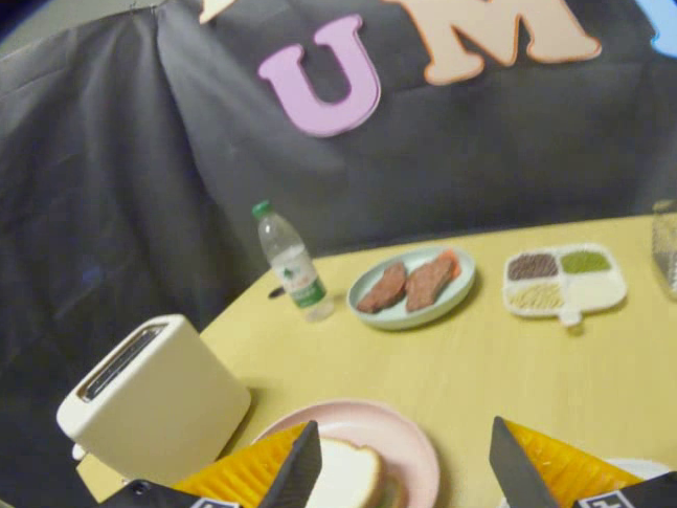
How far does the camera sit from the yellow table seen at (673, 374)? That's 18.4 cm.
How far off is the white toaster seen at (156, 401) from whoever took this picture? The white toaster seen at (156, 401) sits about 29.9 cm away.
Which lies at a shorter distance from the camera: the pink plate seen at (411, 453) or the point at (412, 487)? The point at (412, 487), I think.
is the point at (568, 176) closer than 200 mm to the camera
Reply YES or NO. NO
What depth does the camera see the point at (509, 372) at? 30.0 cm from the camera.
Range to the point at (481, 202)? Close to 65.3 cm.
